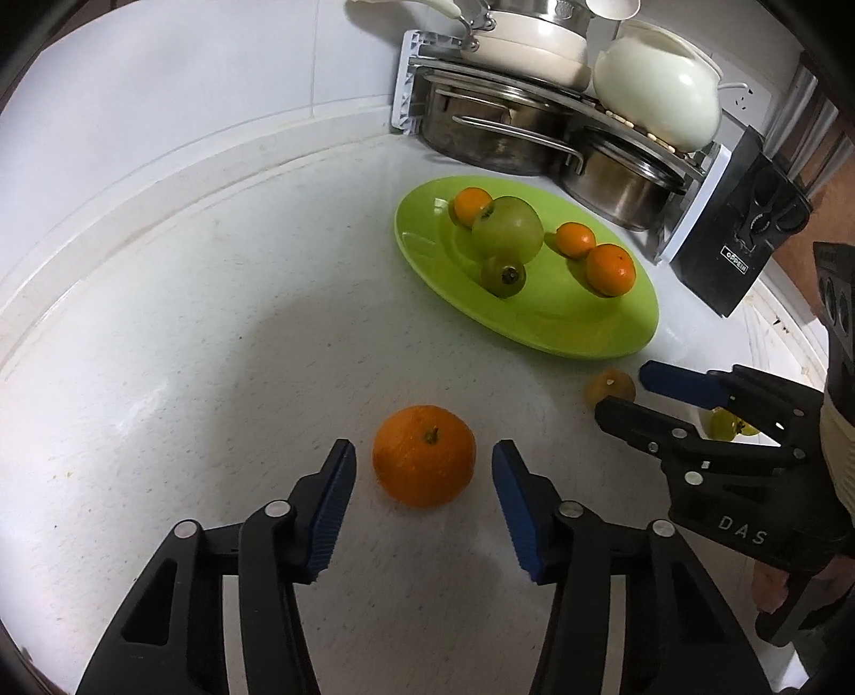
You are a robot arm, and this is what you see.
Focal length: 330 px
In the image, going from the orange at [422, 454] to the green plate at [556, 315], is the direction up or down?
up
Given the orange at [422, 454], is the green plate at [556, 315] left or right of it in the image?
right
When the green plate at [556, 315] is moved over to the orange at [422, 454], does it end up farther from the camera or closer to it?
closer
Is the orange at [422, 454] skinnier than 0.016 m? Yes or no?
no
